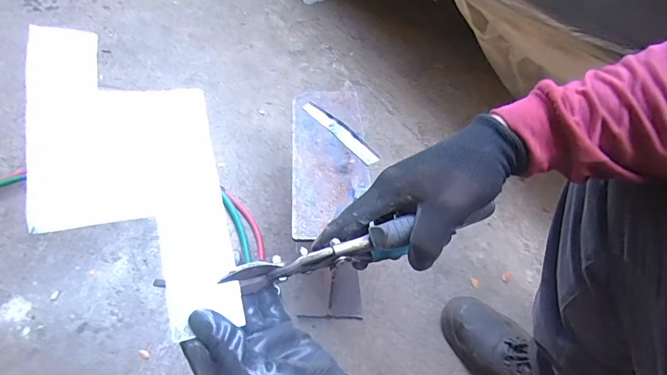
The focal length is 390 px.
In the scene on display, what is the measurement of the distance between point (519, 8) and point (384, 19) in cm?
64.4

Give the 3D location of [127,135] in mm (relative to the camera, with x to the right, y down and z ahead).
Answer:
(-179, -45, 337)

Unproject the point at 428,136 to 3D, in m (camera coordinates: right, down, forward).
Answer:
(0.252, -0.136, 1.027)

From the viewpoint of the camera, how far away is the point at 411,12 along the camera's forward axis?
5.053 ft

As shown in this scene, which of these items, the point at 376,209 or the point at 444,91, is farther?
the point at 444,91

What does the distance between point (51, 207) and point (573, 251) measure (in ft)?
1.658

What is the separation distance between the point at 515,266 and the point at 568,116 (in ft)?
1.952

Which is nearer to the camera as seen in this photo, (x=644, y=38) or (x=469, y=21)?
(x=644, y=38)

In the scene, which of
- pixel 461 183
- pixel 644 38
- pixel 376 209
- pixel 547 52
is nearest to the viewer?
pixel 461 183

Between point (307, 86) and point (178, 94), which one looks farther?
point (307, 86)

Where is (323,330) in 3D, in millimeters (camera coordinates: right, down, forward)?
(-18, 262, 708)

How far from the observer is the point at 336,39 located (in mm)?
1279

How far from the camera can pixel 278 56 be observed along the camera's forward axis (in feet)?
3.943

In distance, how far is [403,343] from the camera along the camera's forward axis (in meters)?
0.707

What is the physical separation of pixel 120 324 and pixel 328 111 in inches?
21.16

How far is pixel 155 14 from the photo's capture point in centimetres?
130.5

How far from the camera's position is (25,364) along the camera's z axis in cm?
64.9

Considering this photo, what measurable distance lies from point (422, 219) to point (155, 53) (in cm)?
115.1

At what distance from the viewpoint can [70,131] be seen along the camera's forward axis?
32.8 centimetres

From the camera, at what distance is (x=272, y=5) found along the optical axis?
53.66 inches

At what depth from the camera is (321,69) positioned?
1.176 metres

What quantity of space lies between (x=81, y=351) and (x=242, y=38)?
0.971 metres

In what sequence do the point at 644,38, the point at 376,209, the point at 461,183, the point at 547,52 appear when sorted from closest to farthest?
the point at 461,183
the point at 376,209
the point at 644,38
the point at 547,52
